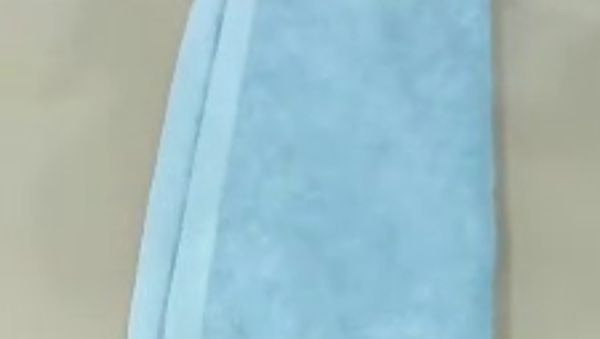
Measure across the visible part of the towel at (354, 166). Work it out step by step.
Real size ≈ 18.0 cm
Opposite edges: (158, 156), (490, 173)
Size in pixels = √((490 - 158)² + (173 - 156)²) = 332 px
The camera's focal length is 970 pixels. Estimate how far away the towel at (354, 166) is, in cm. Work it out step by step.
Distance from the camera = focal length × real size / size in pixels = 970 × 18.0 / 332 = 52.6 cm
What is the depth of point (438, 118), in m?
0.537
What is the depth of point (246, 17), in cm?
56.6
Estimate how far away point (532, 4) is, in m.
0.591
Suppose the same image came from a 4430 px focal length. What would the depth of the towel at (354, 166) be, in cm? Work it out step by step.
Distance from the camera = focal length × real size / size in pixels = 4430 × 18.0 / 332 = 240.2 cm
